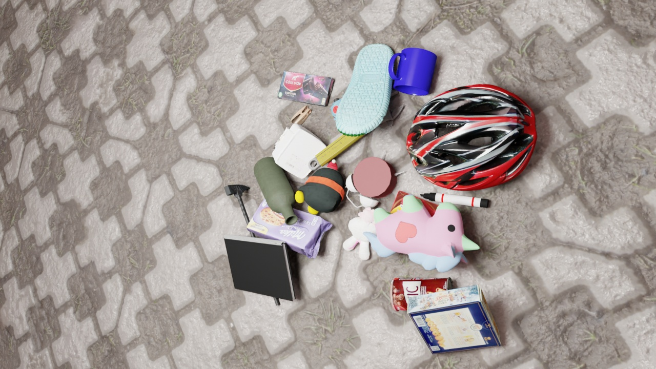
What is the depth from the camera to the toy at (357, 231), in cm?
108.4
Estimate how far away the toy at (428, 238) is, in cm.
97.6
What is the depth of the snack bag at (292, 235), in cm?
115.0
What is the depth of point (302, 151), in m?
1.126
